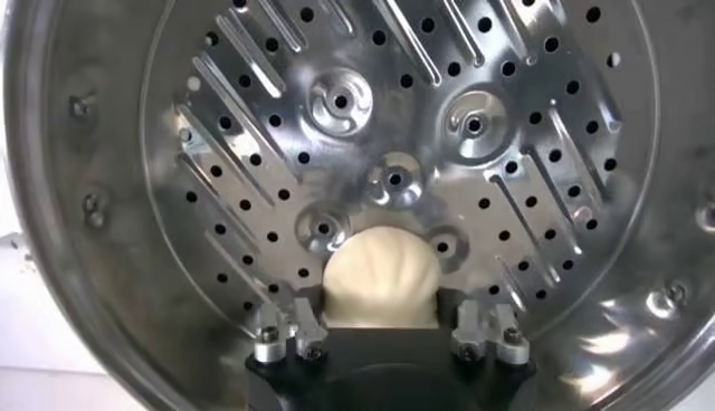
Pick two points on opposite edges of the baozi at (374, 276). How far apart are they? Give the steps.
Real size ≈ 7.4 cm
Edges: (323, 276), (441, 278)
Size in pixels = √((441 - 323)² + (278 - 276)²) = 118 px
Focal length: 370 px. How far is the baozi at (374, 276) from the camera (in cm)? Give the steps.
Distance from the camera = focal length · real size / size in pixels = 370 · 7.4 / 118 = 23.2 cm
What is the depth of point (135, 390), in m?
0.164
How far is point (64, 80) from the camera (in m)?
0.138
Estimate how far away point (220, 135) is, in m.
0.201
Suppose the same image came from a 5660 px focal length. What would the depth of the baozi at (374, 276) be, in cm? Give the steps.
Distance from the camera = focal length · real size / size in pixels = 5660 · 7.4 / 118 = 354.9 cm
